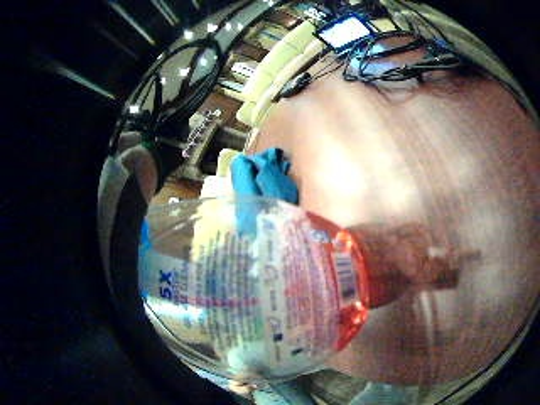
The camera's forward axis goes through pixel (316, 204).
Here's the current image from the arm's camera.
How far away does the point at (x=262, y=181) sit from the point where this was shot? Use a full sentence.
The distance between the lens and the point at (x=262, y=181) is 188 mm.

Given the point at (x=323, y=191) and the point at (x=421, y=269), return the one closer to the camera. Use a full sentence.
Measured from the camera, the closer of the point at (x=323, y=191) and the point at (x=421, y=269) is the point at (x=421, y=269).

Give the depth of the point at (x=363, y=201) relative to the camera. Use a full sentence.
The estimated depth of the point at (x=363, y=201) from the camera is 116 mm.

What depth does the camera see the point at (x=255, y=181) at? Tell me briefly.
The point at (x=255, y=181) is at a depth of 207 mm.

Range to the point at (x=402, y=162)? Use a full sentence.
The point at (x=402, y=162) appears at a camera distance of 97 mm.

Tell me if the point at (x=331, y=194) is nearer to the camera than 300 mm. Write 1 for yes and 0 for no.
1

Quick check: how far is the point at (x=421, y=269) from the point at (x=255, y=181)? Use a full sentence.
Taking depth into account, the point at (x=421, y=269) and the point at (x=255, y=181) are 233 mm apart.

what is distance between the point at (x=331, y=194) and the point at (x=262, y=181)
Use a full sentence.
Measured point to point, the point at (x=331, y=194) and the point at (x=262, y=181) are 106 mm apart.

